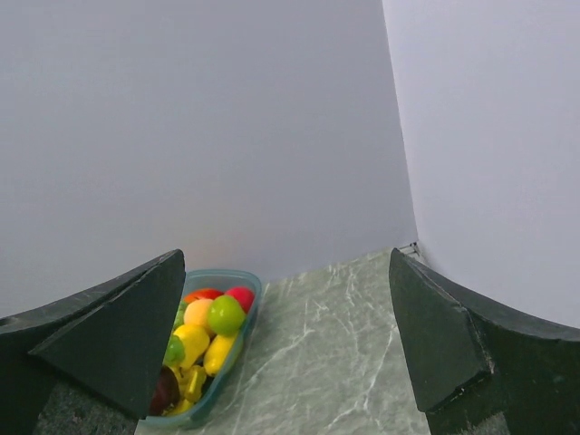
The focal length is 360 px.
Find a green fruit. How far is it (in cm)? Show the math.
Position in the image: (227, 316)
Opposite edges: (211, 329), (238, 302)
Span in the image = √((238 − 211)² + (329 − 302)²) = 38 px
Actual span ≈ 7.0 cm
Distance = focal length × actual span ÷ span in the image = 360 × 7.0 ÷ 38 = 66.3 cm
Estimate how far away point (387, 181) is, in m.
0.810
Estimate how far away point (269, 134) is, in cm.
73.4
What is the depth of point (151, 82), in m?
0.667
